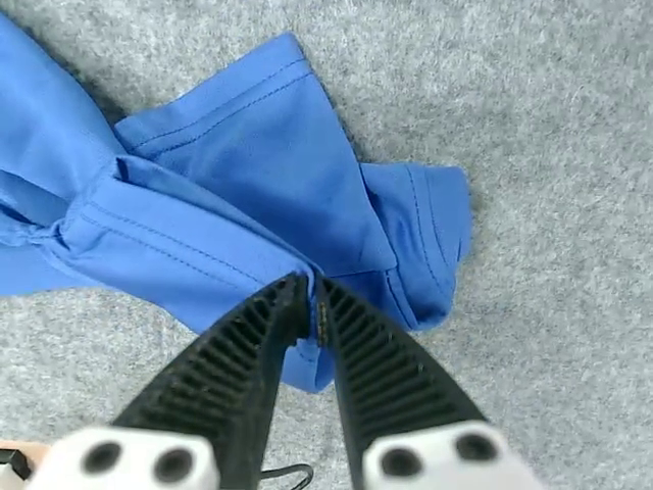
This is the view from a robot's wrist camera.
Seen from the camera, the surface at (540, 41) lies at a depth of 19.4 centimeters.
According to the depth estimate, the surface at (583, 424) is 27.4 centimeters from the camera.
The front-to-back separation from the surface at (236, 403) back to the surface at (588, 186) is 12.9 centimeters.
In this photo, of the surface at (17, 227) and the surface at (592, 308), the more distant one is the surface at (592, 308).
